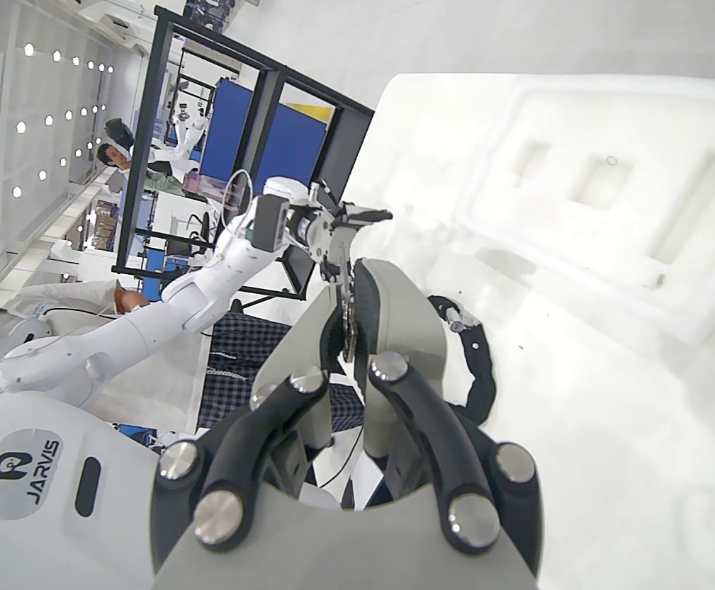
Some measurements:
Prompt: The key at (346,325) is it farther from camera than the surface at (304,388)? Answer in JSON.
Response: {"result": true}

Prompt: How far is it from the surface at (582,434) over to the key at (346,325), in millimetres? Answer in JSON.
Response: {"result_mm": 352}

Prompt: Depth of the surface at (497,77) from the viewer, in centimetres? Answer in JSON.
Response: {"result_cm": 49.0}

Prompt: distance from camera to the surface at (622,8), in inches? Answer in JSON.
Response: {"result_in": 34.1}

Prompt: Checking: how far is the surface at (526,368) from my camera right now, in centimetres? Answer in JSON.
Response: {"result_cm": 40.1}

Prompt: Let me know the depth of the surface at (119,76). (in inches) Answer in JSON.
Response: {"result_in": 203.3}

